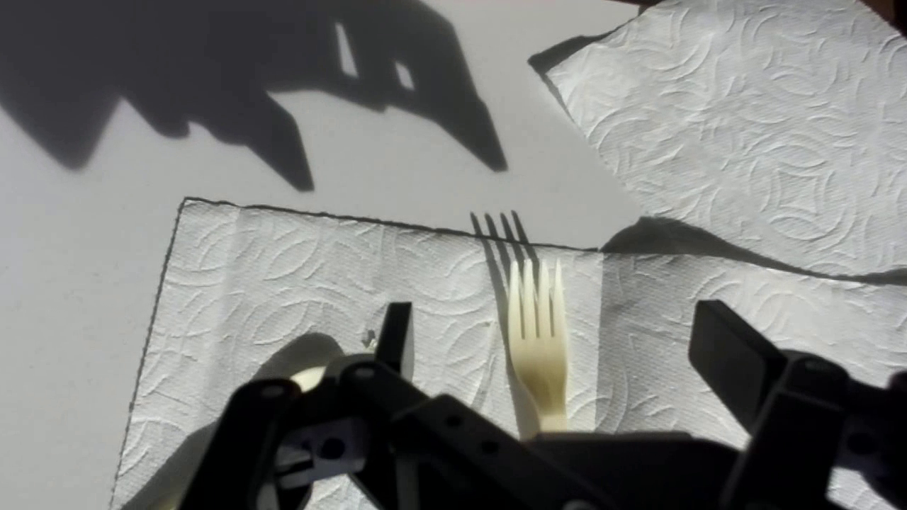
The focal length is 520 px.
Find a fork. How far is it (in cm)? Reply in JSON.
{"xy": [536, 319], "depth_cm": 21.9}
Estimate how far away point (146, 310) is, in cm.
20.9
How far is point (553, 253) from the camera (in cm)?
22.6
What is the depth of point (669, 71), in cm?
25.2
